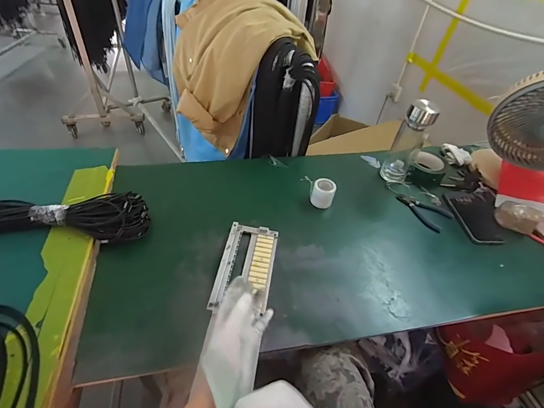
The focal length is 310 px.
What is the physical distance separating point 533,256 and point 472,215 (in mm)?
138

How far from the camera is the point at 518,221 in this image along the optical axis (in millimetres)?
728

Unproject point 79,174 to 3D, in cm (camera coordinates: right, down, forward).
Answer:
(-45.1, -6.9, 69.5)

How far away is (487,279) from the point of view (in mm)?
654

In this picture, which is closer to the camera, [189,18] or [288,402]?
[288,402]

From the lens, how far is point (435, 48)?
4.971 ft

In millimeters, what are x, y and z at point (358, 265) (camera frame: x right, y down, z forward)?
(173, 124, 636)

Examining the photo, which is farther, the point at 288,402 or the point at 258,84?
the point at 258,84

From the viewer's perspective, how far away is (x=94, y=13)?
1.801 m

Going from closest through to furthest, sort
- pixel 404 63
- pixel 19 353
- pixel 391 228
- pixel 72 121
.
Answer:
pixel 19 353 < pixel 391 228 < pixel 404 63 < pixel 72 121

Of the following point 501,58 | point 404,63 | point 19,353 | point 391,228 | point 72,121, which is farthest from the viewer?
point 72,121

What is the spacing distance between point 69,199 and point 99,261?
0.180 m

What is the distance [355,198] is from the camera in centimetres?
78.2

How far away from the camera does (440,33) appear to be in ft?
4.760

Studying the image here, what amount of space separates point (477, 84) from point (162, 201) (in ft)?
4.845

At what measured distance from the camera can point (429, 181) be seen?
81.3 cm

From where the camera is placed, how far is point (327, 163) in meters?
0.852

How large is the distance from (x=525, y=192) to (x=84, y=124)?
2.296 meters

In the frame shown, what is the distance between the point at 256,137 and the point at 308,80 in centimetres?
27.4

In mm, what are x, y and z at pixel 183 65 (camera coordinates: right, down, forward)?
(-265, -412, 902)

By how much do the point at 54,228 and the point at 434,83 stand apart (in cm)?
163.6

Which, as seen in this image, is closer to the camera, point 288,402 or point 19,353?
point 288,402

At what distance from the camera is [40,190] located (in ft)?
2.635
